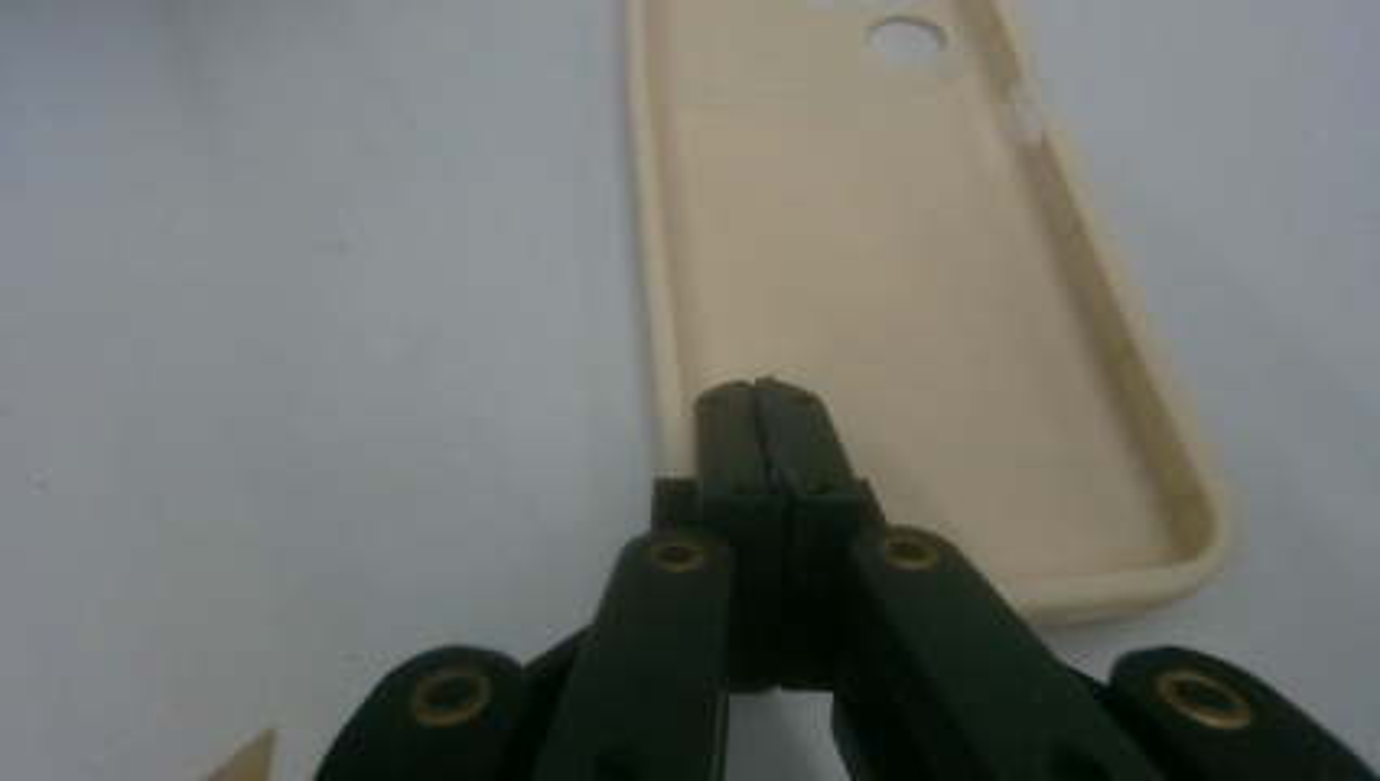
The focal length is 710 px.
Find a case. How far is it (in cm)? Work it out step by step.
Position in the image: (883, 265)
Edges: (653, 328), (1130, 286)
Apparent span = sqrt((1130 - 653)**2 + (328 - 286)**2) = 479 px
Actual span ~ 9.1 cm
Distance from the camera = focal length * actual span / apparent span = 710 * 9.1 / 479 = 13.5 cm
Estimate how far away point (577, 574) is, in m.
0.12
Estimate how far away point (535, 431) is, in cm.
12.7
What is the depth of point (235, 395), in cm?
13.2
